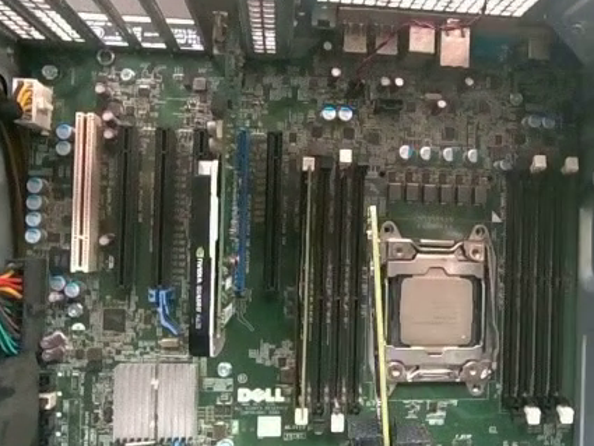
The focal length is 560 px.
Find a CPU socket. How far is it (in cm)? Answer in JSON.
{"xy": [440, 281], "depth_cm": 32.5}
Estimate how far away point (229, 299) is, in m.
0.277
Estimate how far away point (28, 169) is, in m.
0.303
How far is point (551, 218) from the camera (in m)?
0.341
